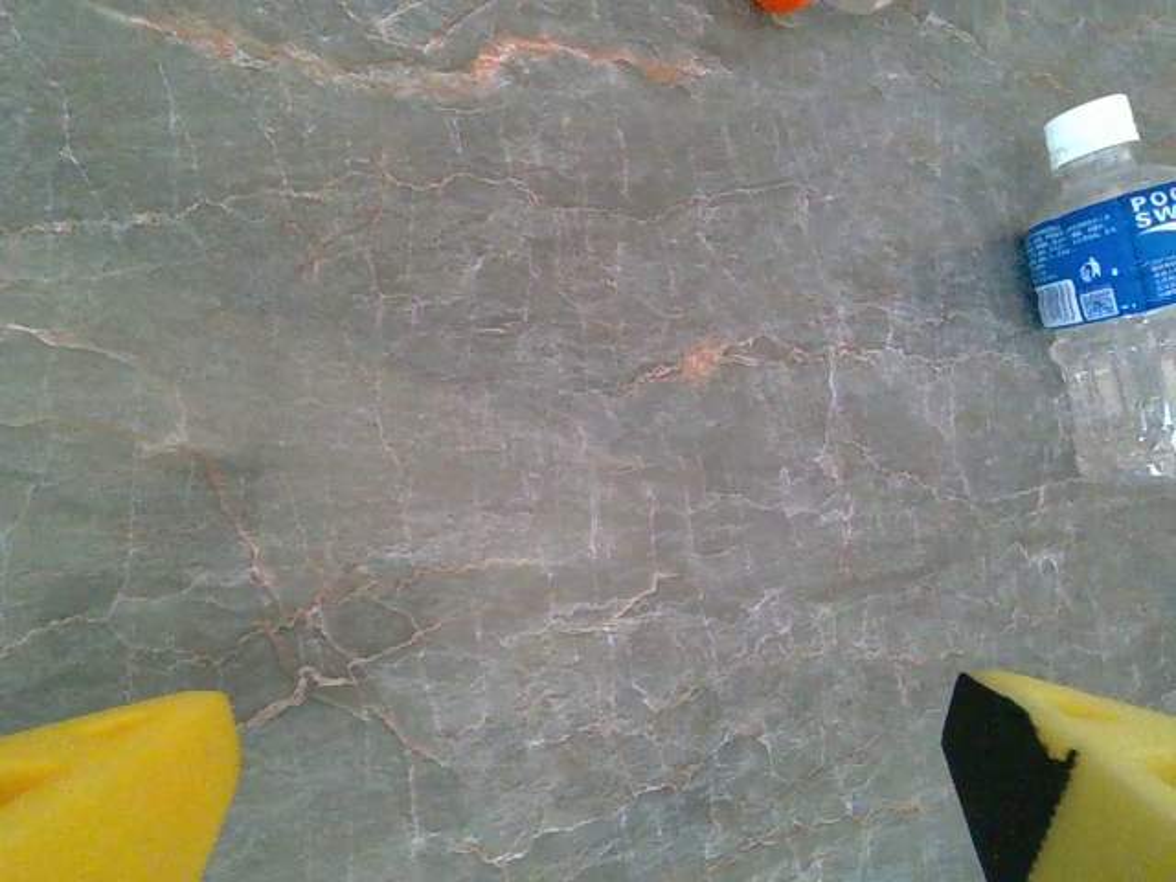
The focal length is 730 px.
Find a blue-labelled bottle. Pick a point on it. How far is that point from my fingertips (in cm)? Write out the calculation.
Where the fingertips would meet: pixel (588, 710), depth ~ 9.4 cm
Blue-labelled bottle: pixel (1099, 247), depth ~ 29.1 cm
Ahead = object depth - fingertip depth = 29.1 - 9.4 = 19.7 cm
Right of the fingertips ~ 21.0 cm
Down from the fingertips ~ -11.4 cm
Distance = sqrt(ahead**2 + right**2 + down**2) = sqrt(19.7**2 + 21.0**2 + (-11.4)**2) = 31.0 cm
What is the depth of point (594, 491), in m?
0.22
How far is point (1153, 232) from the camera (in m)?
0.28
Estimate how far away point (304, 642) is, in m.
0.18
